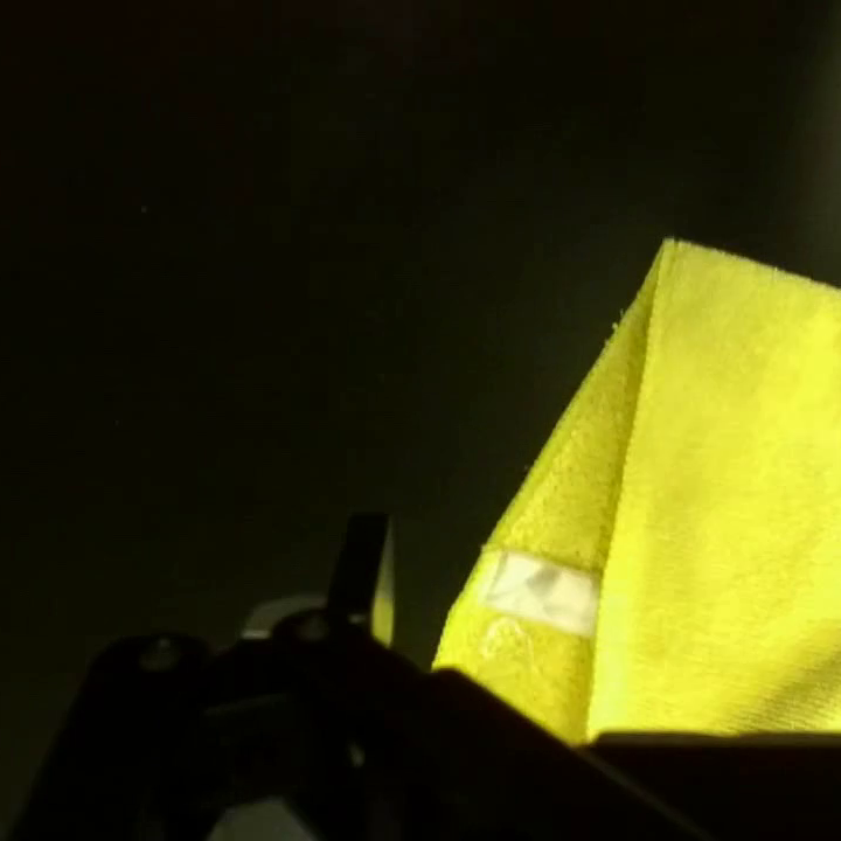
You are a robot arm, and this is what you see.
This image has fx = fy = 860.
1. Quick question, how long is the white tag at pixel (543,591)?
3.5 cm
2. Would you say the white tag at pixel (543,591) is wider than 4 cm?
nope
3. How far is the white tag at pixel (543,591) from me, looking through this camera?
26.9 cm
